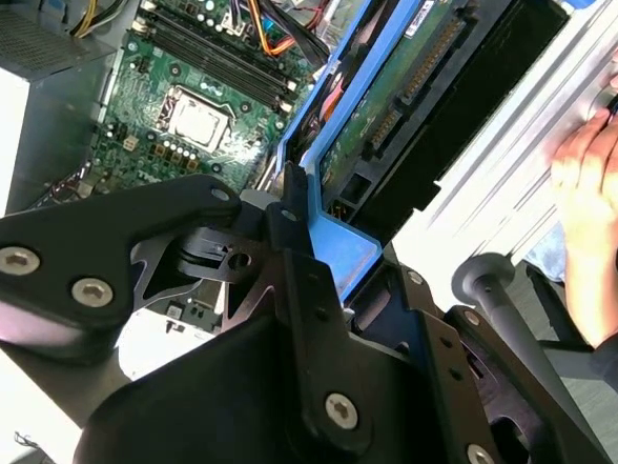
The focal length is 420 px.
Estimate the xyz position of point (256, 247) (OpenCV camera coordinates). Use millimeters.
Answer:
(-14, 4, 109)

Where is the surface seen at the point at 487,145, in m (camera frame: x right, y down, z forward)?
(0.197, -0.095, 0.464)

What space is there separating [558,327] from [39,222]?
978 millimetres

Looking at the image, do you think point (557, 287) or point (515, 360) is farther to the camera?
point (557, 287)

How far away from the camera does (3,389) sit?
64 mm

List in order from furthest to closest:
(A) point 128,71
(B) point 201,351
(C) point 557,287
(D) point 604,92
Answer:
(C) point 557,287, (D) point 604,92, (A) point 128,71, (B) point 201,351

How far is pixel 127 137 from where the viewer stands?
436mm

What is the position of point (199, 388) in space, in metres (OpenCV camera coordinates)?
(-0.017, 0.024, 0.063)

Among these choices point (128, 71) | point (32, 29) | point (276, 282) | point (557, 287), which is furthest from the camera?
point (557, 287)

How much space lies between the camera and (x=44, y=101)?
11.91 inches

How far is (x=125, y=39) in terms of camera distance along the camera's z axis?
0.39 m

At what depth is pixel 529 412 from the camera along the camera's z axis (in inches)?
3.67

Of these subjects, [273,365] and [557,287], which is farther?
[557,287]

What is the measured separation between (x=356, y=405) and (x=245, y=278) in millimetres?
55

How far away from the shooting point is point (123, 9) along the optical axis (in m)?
0.38

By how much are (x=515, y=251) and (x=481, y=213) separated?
79 mm

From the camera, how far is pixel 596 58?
16.48 inches

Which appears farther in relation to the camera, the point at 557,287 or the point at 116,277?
the point at 557,287

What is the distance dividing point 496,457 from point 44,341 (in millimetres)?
76

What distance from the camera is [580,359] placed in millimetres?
786

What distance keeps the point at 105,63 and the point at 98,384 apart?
405mm

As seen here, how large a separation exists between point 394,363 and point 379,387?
0.01m

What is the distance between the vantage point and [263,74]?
38.9cm
